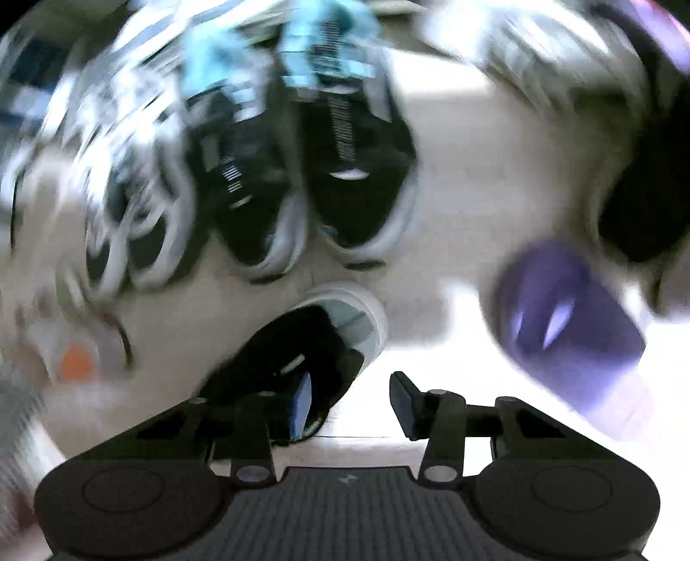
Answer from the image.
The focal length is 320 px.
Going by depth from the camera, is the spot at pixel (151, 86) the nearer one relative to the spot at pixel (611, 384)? nope
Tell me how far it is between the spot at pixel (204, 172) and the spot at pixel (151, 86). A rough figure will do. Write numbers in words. fourteen centimetres
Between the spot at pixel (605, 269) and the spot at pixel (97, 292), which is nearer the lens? the spot at pixel (605, 269)
